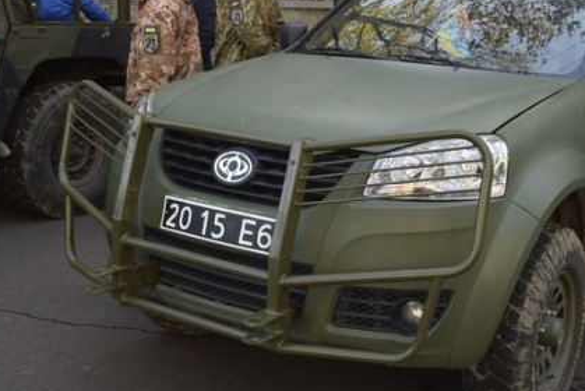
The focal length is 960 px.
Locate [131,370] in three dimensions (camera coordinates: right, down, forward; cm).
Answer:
(-69, 76, 438)

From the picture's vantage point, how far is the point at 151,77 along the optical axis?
218 inches

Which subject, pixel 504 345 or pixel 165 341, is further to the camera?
pixel 165 341

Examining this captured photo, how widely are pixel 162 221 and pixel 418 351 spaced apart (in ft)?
3.59

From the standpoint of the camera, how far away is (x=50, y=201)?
6.82m

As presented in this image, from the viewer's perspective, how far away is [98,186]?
7041 millimetres

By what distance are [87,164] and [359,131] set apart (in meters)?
4.09

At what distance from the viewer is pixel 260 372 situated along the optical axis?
171 inches

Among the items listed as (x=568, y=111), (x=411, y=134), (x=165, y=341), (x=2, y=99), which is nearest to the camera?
(x=411, y=134)

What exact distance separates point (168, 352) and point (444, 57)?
186 cm

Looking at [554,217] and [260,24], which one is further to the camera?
[260,24]

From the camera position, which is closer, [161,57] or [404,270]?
[404,270]

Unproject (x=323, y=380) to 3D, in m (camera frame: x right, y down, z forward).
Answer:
(0.14, 0.80, 4.27)

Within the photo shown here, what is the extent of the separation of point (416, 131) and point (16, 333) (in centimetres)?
251

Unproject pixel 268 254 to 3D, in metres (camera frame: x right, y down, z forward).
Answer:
(-0.08, 0.20, 3.30)

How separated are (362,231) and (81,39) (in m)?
4.32

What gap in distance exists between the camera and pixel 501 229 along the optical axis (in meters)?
3.30

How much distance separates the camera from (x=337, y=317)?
3.38 metres

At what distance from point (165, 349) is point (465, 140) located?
2046 mm

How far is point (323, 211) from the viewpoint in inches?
131

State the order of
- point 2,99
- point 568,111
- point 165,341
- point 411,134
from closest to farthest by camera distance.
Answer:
point 411,134 → point 568,111 → point 165,341 → point 2,99

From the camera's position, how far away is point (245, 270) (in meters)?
3.34

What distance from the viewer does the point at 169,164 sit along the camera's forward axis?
376cm
